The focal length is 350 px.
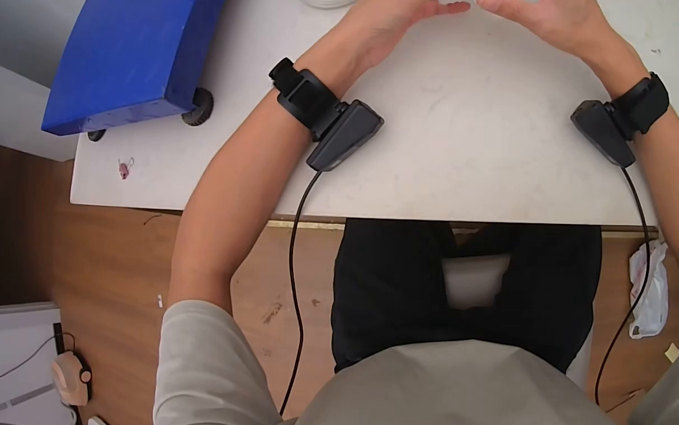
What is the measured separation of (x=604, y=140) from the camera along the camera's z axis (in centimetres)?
23.3

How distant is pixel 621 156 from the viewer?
22.6 cm

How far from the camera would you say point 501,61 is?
0.290 m

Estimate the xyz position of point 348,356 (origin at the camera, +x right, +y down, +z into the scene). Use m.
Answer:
(0.008, 0.239, 0.544)

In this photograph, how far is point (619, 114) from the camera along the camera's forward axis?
213mm

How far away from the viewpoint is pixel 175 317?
0.256m

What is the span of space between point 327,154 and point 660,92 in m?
0.296

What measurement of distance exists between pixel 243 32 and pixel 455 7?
24.6 cm

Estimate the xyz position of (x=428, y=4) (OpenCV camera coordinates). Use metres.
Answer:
(0.076, -0.198, 0.276)

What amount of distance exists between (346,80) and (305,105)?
0.044 meters

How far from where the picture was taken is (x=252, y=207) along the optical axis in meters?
0.291

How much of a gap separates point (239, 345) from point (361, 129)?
0.207m

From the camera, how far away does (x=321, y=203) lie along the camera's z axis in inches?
12.67

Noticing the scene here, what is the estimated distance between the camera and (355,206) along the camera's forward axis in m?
0.315

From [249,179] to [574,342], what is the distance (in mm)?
495

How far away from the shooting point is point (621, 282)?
796mm

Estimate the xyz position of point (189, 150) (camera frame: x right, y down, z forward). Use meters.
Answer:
(-0.179, -0.071, 0.374)
